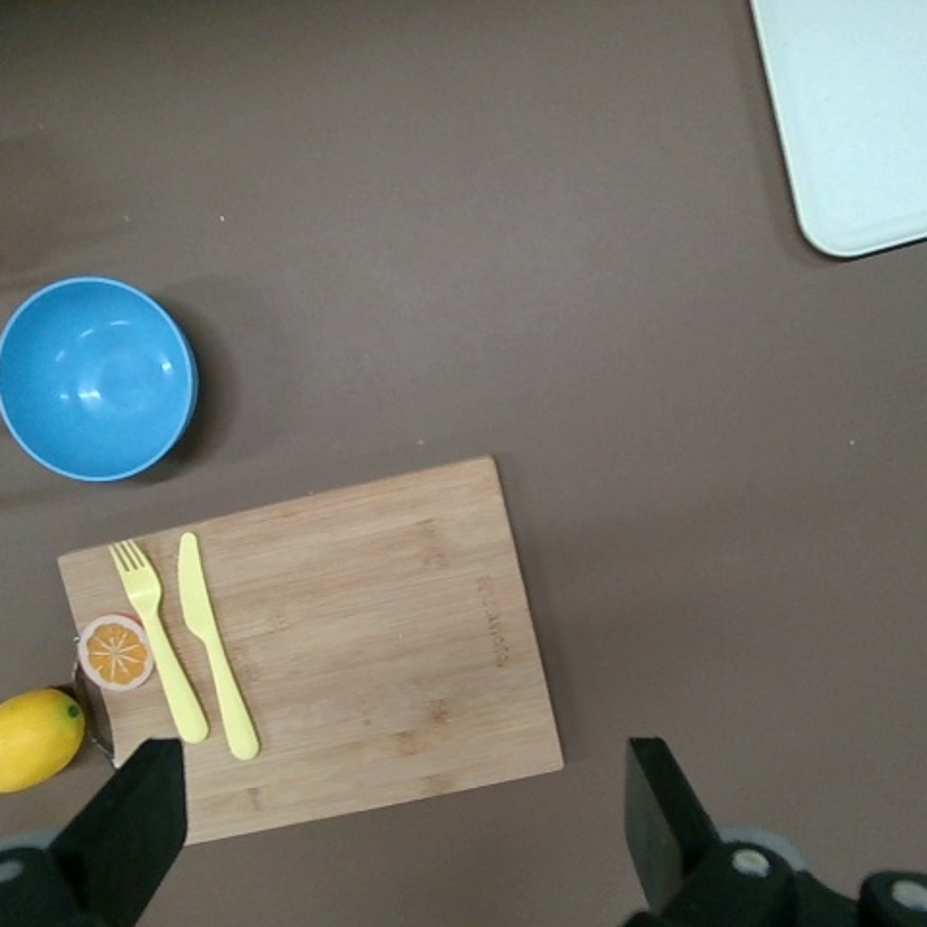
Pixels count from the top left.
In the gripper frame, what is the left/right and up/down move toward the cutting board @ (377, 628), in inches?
left by 1.8 inches; down by 3.3 inches
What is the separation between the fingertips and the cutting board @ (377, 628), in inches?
15.2 inches
